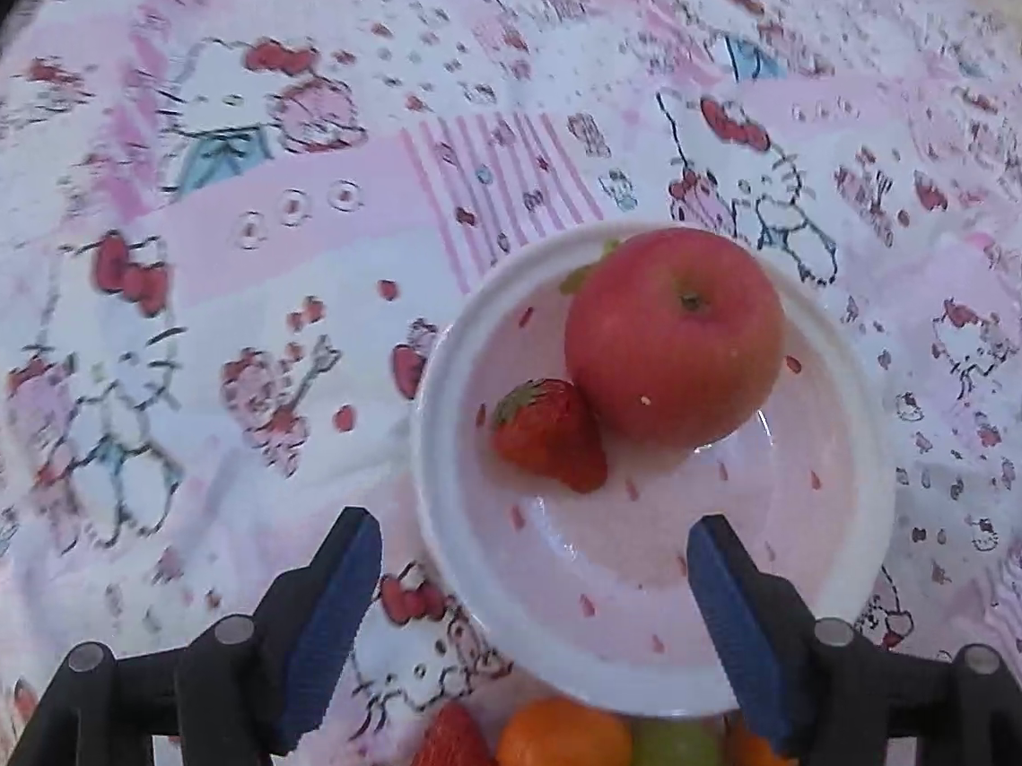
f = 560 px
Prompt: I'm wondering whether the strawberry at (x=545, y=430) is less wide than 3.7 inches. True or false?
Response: True

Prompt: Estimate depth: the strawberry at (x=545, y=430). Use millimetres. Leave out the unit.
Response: 189

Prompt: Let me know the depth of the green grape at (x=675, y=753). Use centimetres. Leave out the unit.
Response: 14.3

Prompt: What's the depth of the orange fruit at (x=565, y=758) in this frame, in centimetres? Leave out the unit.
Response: 14.1

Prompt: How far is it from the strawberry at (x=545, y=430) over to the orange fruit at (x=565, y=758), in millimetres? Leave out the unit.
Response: 110

